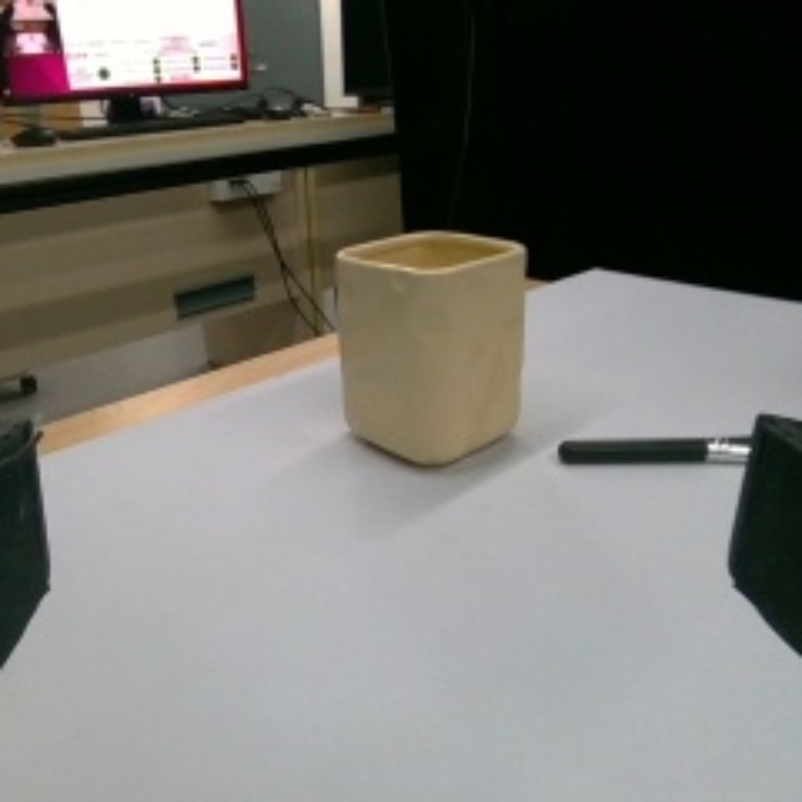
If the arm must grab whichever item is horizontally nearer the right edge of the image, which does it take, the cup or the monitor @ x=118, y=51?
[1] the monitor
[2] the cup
[2] the cup
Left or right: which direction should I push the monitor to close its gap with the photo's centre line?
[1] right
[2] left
[1] right
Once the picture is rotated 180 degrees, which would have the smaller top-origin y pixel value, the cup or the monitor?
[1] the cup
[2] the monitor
[1] the cup
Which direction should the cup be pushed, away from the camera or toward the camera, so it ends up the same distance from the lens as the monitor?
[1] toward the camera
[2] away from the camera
[2] away from the camera
